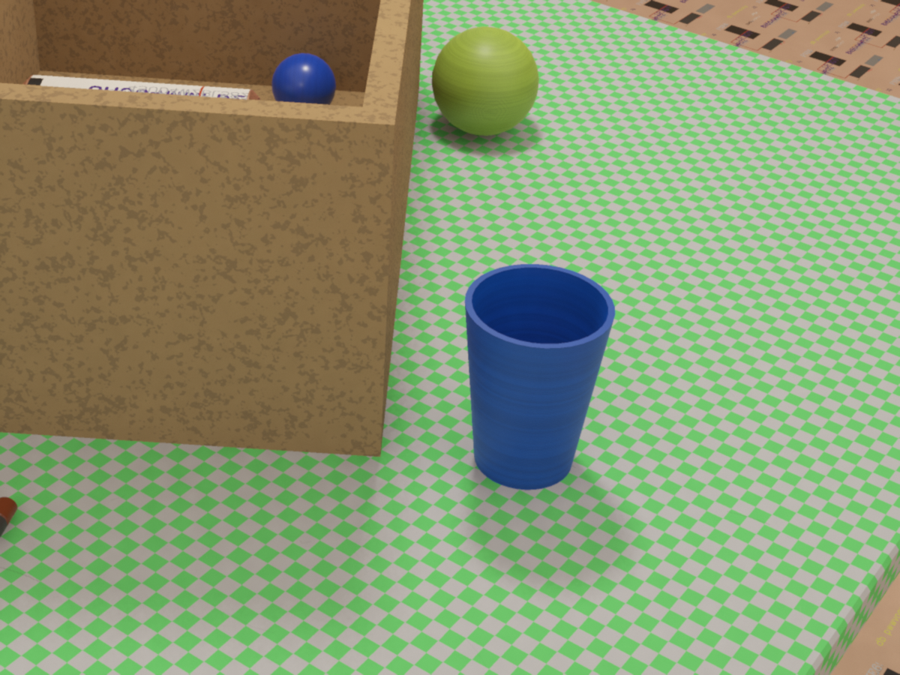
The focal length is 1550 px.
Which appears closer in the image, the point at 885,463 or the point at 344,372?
the point at 344,372

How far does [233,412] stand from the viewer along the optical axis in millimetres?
698

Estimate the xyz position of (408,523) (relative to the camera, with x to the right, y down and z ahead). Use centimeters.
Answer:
(-1.8, 8.1, 67.4)

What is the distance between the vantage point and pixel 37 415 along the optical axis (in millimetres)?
702

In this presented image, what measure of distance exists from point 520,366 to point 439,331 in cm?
15.1

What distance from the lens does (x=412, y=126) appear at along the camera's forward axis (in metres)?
0.917

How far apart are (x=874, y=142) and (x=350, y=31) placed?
344 mm

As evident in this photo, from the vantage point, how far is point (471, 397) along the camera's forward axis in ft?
2.261

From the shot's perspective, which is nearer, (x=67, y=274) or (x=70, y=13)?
(x=67, y=274)

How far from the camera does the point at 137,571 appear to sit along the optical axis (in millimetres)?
641

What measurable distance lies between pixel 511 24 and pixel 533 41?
3.1 centimetres

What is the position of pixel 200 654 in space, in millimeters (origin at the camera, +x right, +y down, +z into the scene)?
(-97, 124, 605)

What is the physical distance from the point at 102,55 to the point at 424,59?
0.216m

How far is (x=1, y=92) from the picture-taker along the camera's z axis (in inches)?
24.24

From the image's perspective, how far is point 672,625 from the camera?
0.633 metres

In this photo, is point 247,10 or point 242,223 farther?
point 247,10

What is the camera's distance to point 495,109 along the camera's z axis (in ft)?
3.075
